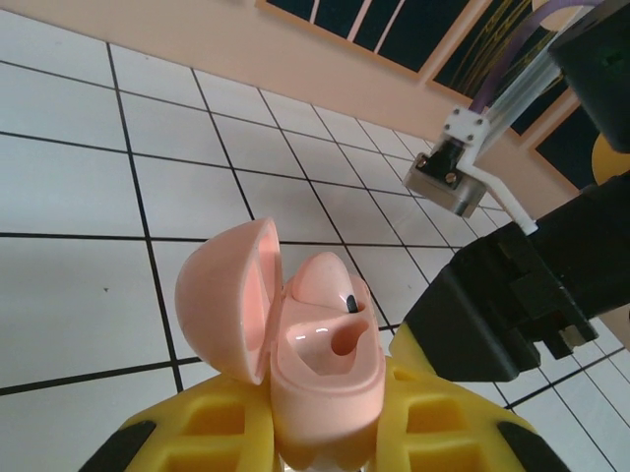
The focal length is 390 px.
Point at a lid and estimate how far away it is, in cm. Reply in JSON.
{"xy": [228, 287], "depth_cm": 6.3}
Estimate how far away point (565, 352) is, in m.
0.182
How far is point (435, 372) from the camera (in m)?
0.198
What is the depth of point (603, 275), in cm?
17.6
